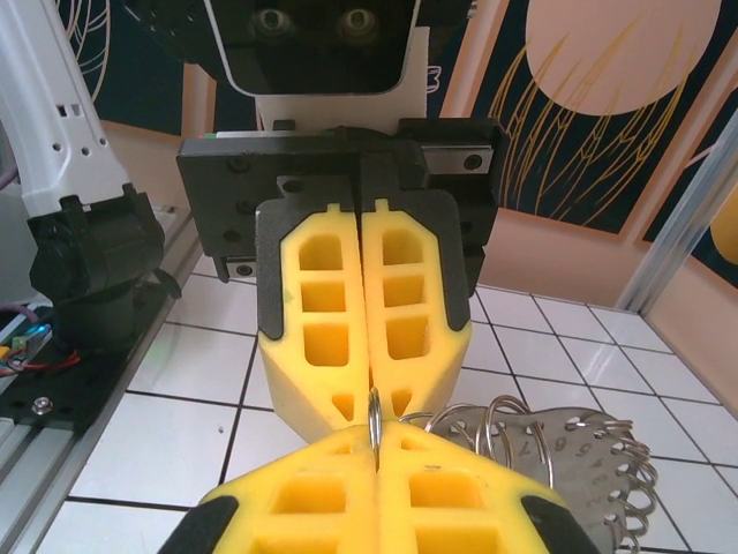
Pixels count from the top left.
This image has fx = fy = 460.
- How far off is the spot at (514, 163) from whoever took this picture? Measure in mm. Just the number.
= 682
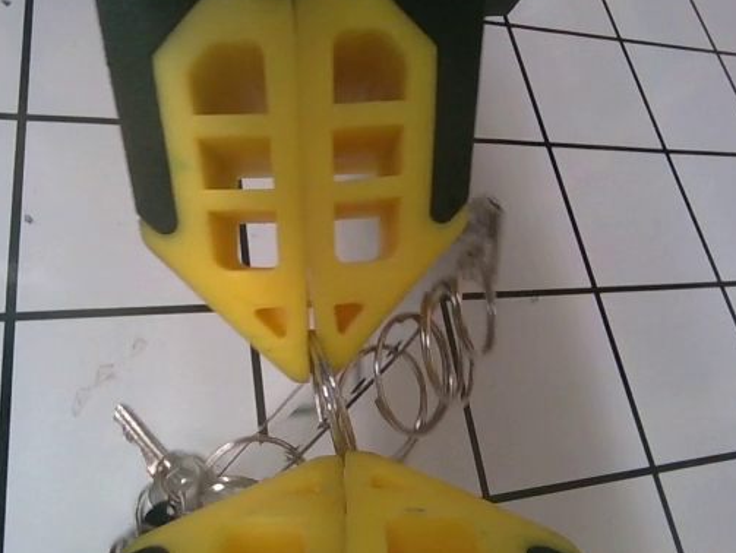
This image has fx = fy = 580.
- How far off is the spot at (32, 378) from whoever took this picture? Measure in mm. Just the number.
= 222
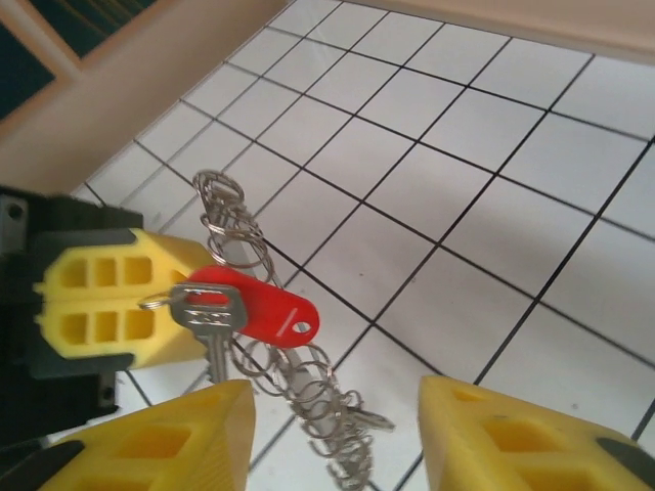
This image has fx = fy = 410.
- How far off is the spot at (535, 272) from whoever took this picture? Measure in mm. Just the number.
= 351
